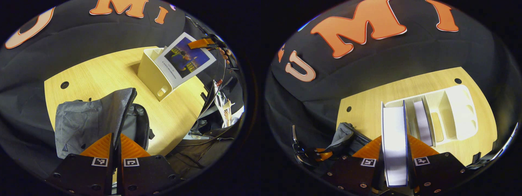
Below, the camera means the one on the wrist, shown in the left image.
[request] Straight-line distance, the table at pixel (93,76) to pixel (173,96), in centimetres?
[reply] Just about 51.2 centimetres.
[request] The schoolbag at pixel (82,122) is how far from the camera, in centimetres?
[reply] 30.0 centimetres.
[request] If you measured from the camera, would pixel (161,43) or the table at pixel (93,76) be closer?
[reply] The table at pixel (93,76) is nearer.
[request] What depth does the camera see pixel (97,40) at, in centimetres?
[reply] I'd say 39.8 centimetres.
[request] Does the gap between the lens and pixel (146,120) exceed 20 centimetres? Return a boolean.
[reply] True
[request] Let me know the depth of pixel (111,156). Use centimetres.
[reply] 7.1 centimetres from the camera.
